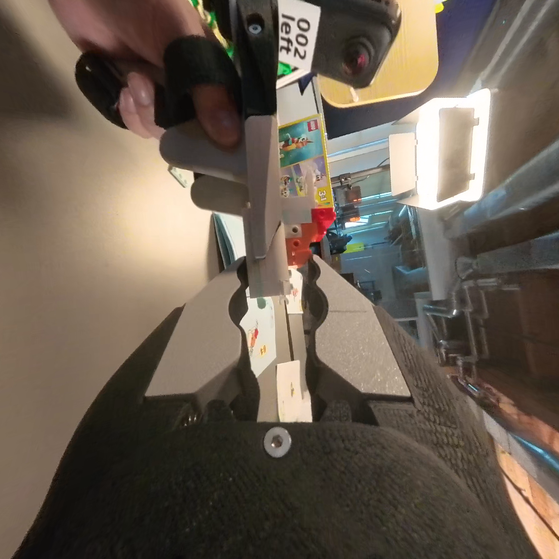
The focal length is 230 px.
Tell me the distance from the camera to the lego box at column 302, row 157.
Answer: 48.8cm
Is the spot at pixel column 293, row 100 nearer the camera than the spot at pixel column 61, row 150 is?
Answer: No
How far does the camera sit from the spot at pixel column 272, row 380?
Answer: 42.5cm
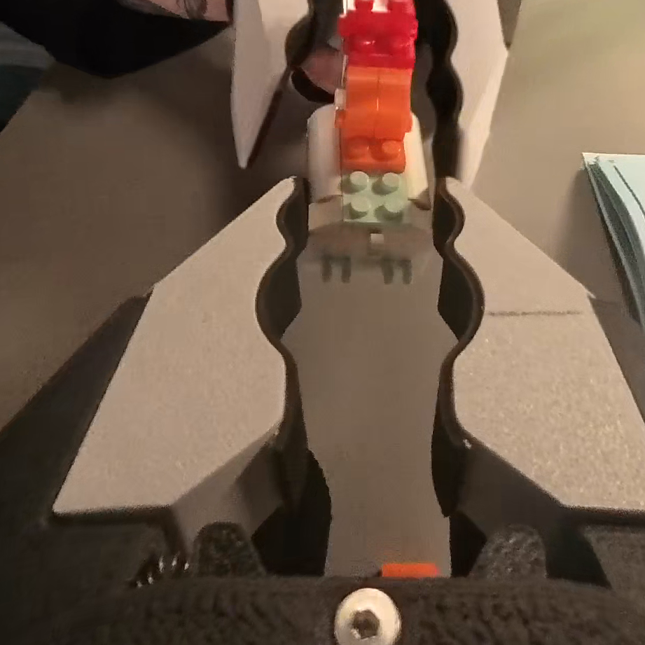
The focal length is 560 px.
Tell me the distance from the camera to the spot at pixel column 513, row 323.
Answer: 8.8cm
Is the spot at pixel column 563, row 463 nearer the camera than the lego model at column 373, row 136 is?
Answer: Yes
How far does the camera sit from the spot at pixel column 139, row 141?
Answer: 28.7cm
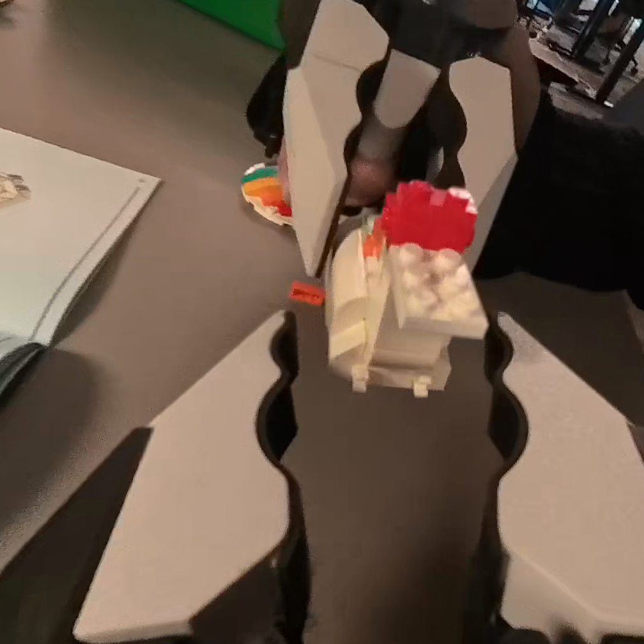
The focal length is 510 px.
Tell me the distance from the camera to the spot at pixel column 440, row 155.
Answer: 19.7cm
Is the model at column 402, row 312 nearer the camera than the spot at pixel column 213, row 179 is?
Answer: Yes
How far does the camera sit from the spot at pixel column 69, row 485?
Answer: 17.2cm
